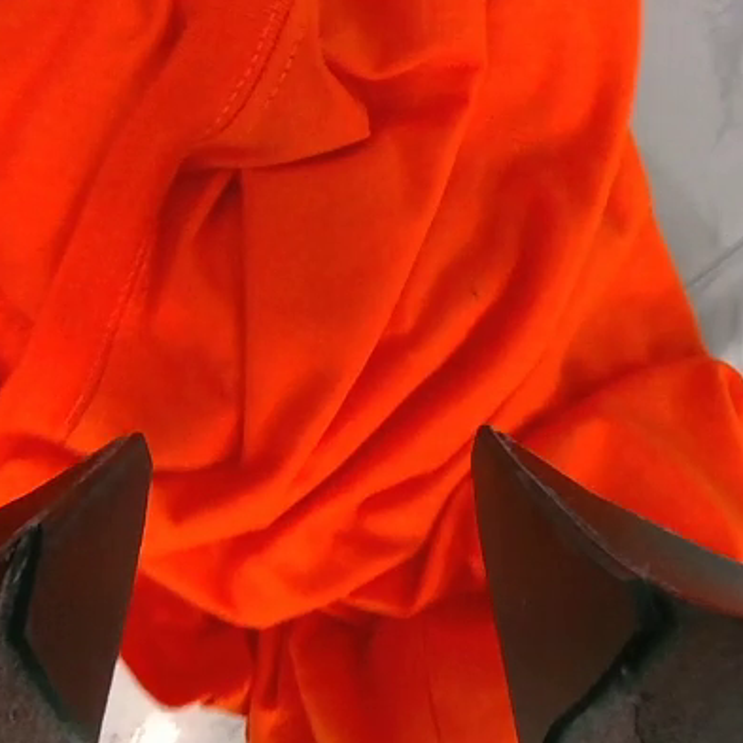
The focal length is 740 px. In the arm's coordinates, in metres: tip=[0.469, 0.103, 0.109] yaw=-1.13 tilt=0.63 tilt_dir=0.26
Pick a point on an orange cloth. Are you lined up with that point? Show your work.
Orange cloth: pixel (259, 186)
Going straight down, the gripper lands at: (292, 409)
Error right in the image ≈ -0.006 m
Error up in the image ≈ 0.051 m
Image right, in the arm's axes = (cos(yaw), sin(yaw)) = (cos(-1.13), sin(-1.13)) = (0.427, -0.904)
Image up, in the arm's axes = (-sin(yaw), cos(yaw)) = (0.904, 0.427)
Move = error right × image right + error up × image up = -0.006 × (0.427, -0.904) + 0.051 × (0.904, 0.427) = (0.044, 0.027) m
Target = tip + move = (0.469, 0.103) + (0.044, 0.027) = (0.513, 0.130) m
Distance to move = √(0.044² + 0.027²) = 0.052 m
Lined up (within 0.02 m)? 0.052 ≥ 0.02, so no
